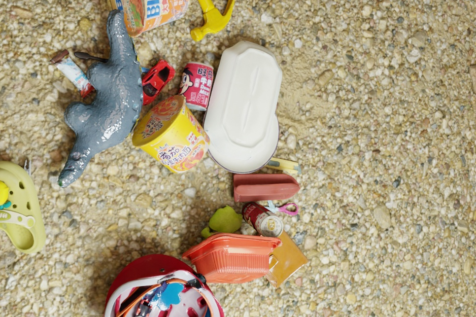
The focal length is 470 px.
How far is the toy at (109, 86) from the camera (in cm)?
91.5
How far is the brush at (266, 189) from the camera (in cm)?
104.1
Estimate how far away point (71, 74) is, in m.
0.92
